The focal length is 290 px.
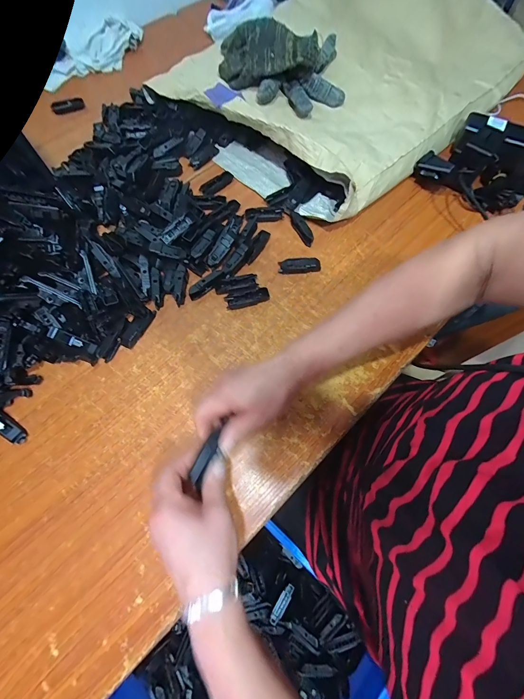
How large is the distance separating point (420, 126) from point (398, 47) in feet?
0.988

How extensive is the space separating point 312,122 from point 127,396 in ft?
1.895

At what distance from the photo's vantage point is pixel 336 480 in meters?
0.418

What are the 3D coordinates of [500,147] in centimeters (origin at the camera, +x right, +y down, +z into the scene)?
(41.6, -35.2, 51.2)

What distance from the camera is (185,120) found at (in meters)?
0.552

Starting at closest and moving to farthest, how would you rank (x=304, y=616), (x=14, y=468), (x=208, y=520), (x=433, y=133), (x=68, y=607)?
(x=208, y=520), (x=68, y=607), (x=14, y=468), (x=433, y=133), (x=304, y=616)

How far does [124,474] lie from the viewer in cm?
36.8

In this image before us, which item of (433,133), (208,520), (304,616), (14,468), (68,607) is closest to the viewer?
(208,520)

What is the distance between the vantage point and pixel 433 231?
49.8cm

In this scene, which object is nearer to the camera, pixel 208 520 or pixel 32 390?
pixel 208 520

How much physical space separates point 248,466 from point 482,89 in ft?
2.680

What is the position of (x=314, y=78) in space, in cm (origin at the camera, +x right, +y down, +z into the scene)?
(9.6, -49.3, 53.3)

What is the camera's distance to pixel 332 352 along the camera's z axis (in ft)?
1.005

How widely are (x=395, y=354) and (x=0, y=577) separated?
551 mm

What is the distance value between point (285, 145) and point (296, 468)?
51.0cm

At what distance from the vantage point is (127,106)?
57.6 centimetres

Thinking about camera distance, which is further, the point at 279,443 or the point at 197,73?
the point at 197,73

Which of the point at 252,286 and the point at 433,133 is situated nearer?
the point at 252,286

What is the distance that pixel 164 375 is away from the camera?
415mm

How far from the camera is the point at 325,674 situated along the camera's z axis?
56.2cm

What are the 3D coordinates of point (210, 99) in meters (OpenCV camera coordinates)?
(-0.091, -0.437, 0.514)

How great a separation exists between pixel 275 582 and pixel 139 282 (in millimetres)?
666

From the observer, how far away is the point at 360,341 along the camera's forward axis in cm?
30.5
